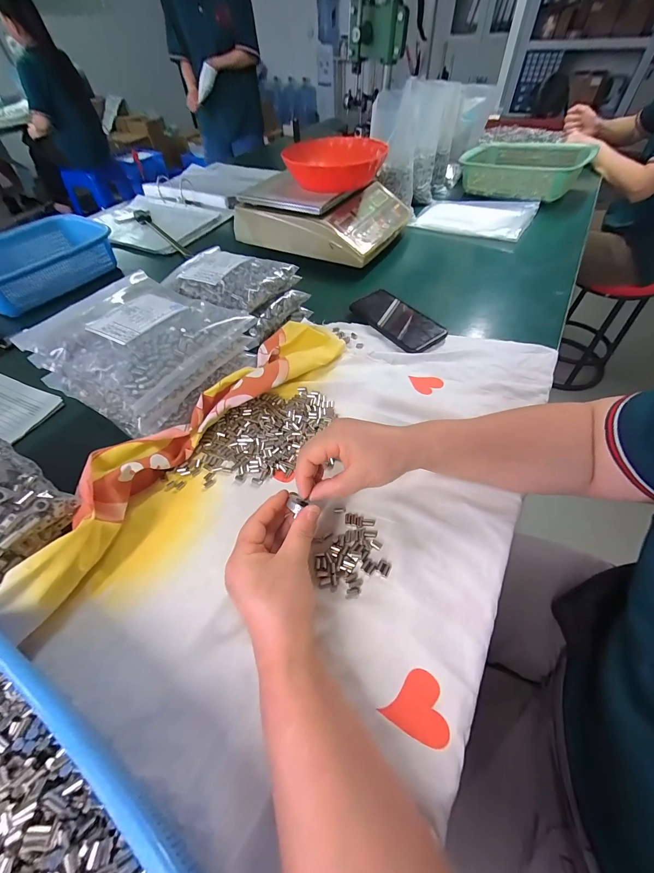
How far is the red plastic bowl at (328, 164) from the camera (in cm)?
66.7
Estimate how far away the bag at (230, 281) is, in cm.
49.0
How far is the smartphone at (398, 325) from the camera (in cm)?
52.9
